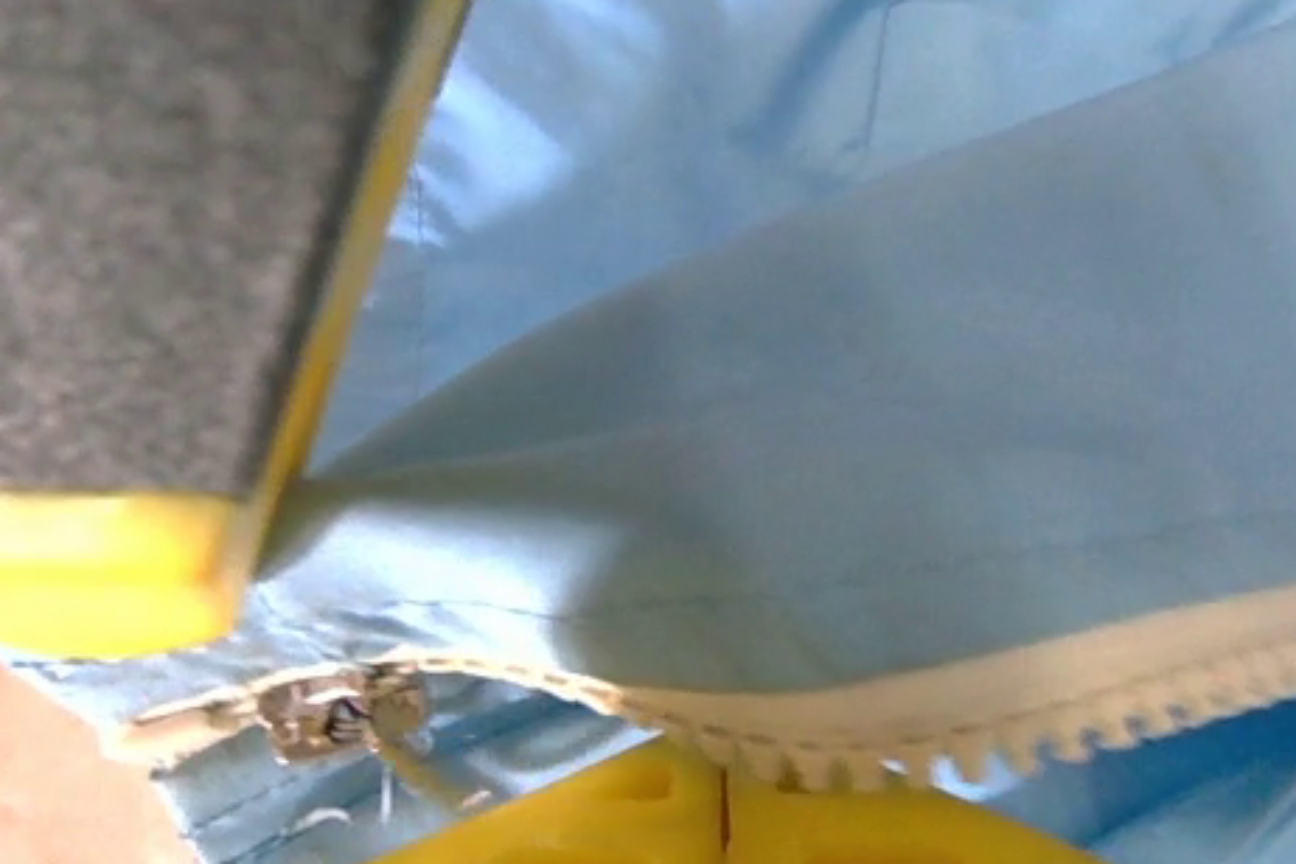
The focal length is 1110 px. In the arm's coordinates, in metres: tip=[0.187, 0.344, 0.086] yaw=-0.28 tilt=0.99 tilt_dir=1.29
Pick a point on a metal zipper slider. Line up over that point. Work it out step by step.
Metal zipper slider: at (349, 713)
Spot straight below the gripper: (717, 785)
Offset right in the image ≈ -0.032 m
Offset up in the image ≈ 0.005 m
Image right, in the arm's axes = (cos(yaw), sin(yaw)) = (cos(-0.28), sin(-0.28)) = (0.961, -0.276)
Image up, in the arm's axes = (-sin(yaw), cos(yaw)) = (0.276, 0.961)
Move = offset right × image right + offset up × image up = -0.032 × (0.961, -0.276) + 0.005 × (0.276, 0.961) = (-0.029, 0.014) m
Goal = tip + move = (0.187, 0.344) + (-0.029, 0.014) = (0.158, 0.358) m
Length of the move = √((-0.029)² + 0.014²) = 0.032 m
Lined up to begin with (within 0.02 m)? 0.032 ≥ 0.02, so no
